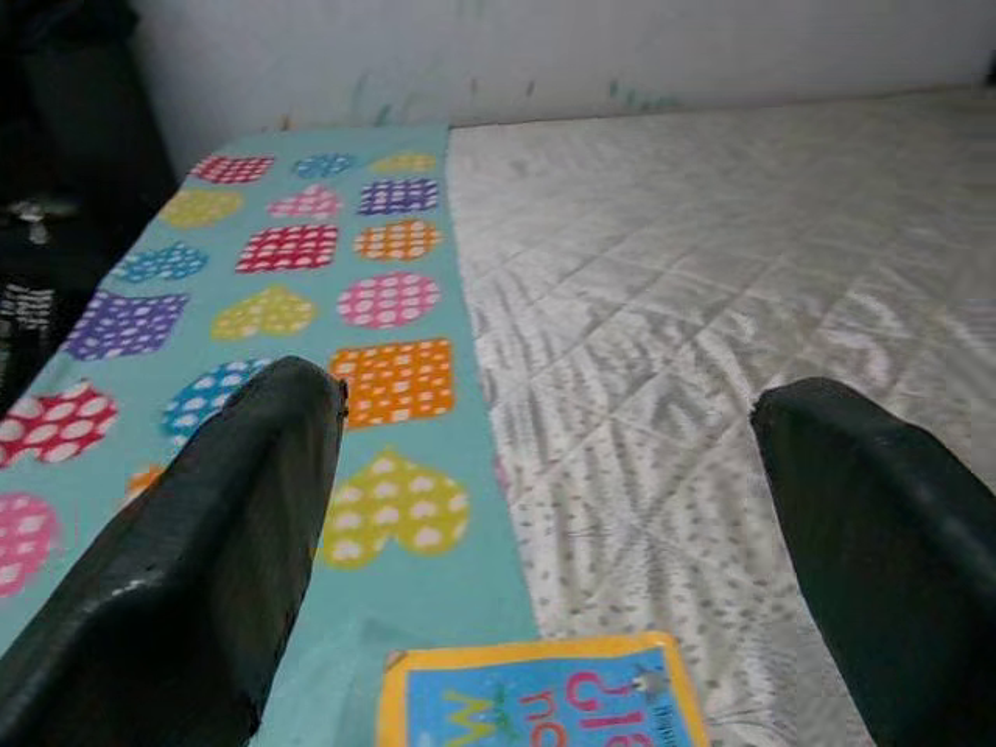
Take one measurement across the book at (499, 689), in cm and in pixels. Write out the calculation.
Real span ~ 19.0 cm
Edge pixels: (383, 689), (693, 689)
Apparent span = 693 - 383 = 310 px
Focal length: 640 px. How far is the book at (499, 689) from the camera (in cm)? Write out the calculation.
Distance from the camera = focal length * real span / apparent span = 640 * 19.0 / 310 = 39.2 cm
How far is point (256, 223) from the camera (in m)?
0.979
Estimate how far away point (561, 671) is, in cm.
39.7
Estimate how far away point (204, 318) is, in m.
0.770
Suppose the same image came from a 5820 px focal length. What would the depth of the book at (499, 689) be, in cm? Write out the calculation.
Distance from the camera = focal length * real span / apparent span = 5820 * 19.0 / 310 = 356.7 cm
